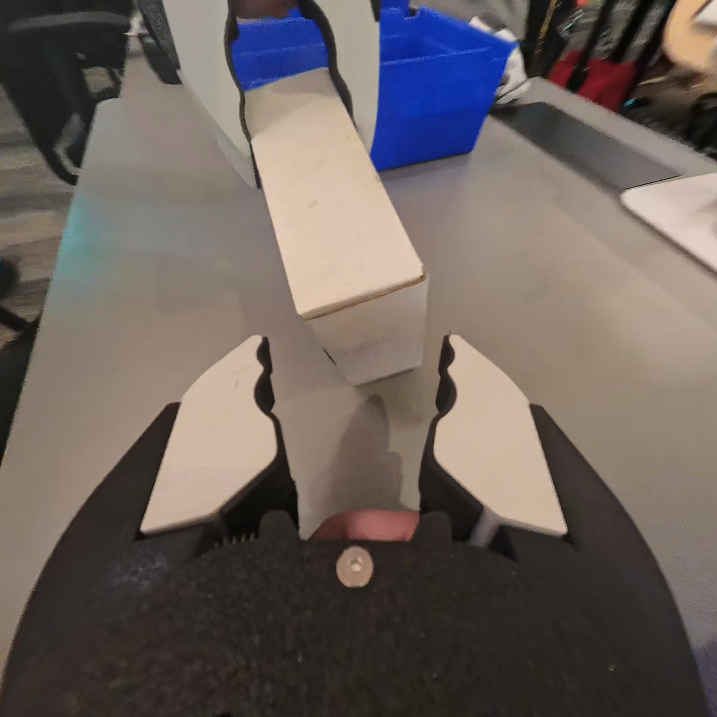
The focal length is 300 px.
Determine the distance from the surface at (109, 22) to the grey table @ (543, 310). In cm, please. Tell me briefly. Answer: Straight-line distance, the surface at (109, 22) to the grey table @ (543, 310): 103.6 cm.
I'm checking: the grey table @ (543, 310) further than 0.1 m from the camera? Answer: yes
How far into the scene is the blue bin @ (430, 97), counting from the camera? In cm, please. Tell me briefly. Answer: The blue bin @ (430, 97) is at a depth of 32.2 cm.
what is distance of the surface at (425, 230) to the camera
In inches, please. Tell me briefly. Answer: From the lens, the surface at (425, 230) is about 12.2 in away.
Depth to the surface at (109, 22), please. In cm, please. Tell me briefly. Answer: From where the picture was taken, the surface at (109, 22) is about 64.0 cm away.
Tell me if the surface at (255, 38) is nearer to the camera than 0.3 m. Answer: no
